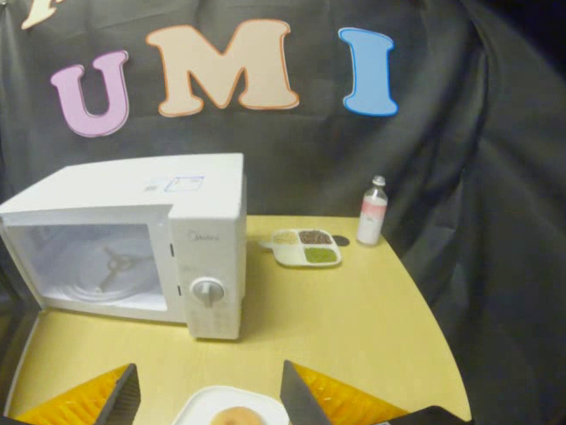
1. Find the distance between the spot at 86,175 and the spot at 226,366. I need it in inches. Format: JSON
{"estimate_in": 18.6}
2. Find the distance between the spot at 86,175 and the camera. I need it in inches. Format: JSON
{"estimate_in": 17.2}
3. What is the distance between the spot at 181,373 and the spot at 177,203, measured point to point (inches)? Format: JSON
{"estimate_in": 10.8}
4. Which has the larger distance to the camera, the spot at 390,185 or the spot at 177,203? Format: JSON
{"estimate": "spot at 390,185"}
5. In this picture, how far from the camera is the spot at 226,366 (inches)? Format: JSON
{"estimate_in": 13.3}
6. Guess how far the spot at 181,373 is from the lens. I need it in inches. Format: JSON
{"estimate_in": 12.3}
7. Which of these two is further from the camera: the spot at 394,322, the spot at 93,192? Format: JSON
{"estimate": "spot at 394,322"}
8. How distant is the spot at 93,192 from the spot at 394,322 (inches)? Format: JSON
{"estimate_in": 22.1}
